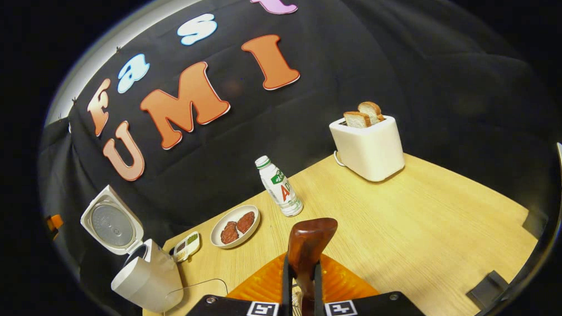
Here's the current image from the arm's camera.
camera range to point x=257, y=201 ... 69 centimeters
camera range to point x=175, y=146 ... 72 centimeters
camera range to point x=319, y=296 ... 7 centimeters
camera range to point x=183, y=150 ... 73 centimeters
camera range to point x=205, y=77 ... 65 centimeters
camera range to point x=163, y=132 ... 68 centimeters
